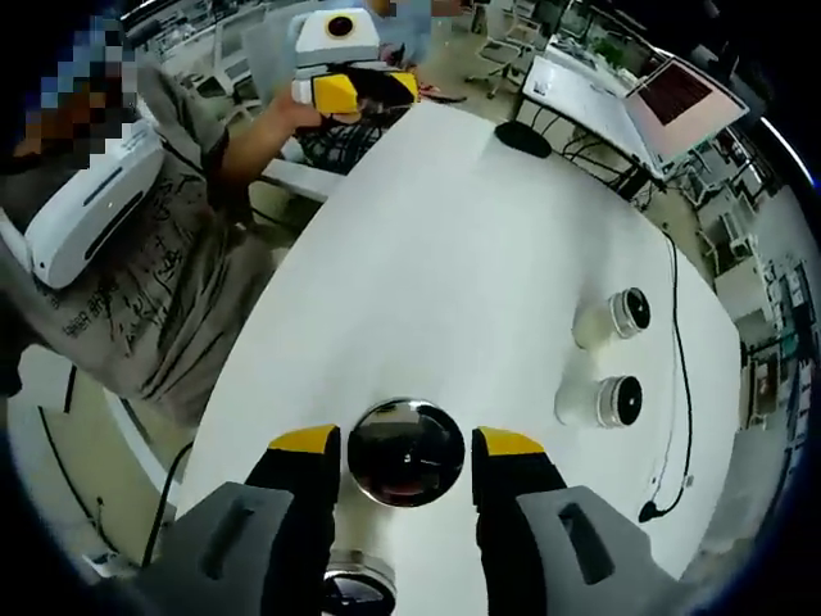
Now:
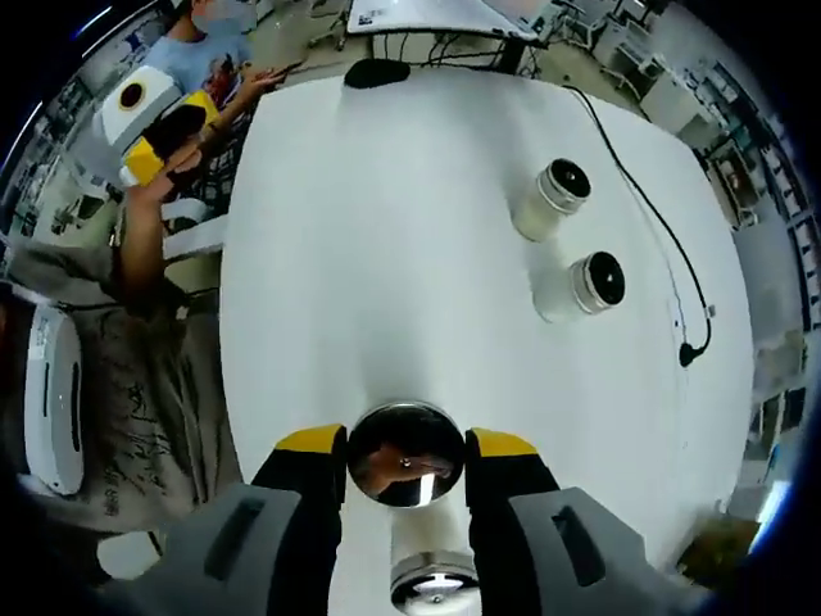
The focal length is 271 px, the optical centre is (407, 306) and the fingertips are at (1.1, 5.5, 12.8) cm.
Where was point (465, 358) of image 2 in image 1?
[477, 413]
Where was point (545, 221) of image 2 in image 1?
[600, 335]
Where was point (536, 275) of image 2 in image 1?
[567, 377]
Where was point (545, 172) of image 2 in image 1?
[621, 294]
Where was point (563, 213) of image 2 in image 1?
[618, 335]
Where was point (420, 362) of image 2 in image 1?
[433, 397]
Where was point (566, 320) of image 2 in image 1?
[579, 423]
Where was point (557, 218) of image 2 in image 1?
[609, 337]
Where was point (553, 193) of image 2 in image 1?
[620, 313]
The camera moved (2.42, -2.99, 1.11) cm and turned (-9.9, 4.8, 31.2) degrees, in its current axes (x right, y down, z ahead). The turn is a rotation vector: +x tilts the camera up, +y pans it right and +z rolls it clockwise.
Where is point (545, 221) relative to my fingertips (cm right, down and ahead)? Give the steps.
Same point in image 1: (600, 335)
Lens distortion: too large to triangulate
Depth ≈ 22.5 cm
Right of the camera ≈ 13.2 cm
Down from the camera ≈ -8.1 cm
From the fingertips = (right, down, depth) − fingertips = (13.2, -8.1, 22.5) − (1.1, 5.5, 12.8) = (12.1, -13.6, 9.7) cm
Between the fingers? no
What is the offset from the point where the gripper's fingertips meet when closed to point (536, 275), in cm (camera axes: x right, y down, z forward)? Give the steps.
Same point in image 1: (567, 377)
Lens distortion: large, but it mostly cancels out here
Without the rotation = (567, 377) rotated by (9.9, -4.8, -31.2) degrees = (539, 247)
Disparity in y = 247 − 275 = -28 px
Pixels from centre = 247 − 306 = -59 px
Depth = (focal length × move down − pixels from centre × move ahead) ÷ disparity = (271 × (-2.99) − (-59) × 1.11) ÷ (-28) = (-810.29 − (-65.49)) ÷ (-28) = -744.8 ÷ (-28) = 26.6 cm
Right of the camera ≈ 13.9 cm
Down from the camera ≈ -3.4 cm
From the fingertips = (right, down, depth) − fingertips = (13.9, -3.4, 26.6) − (1.1, 5.5, 12.8) = (12.8, -8.9, 13.8) cm
Between the fingers? no
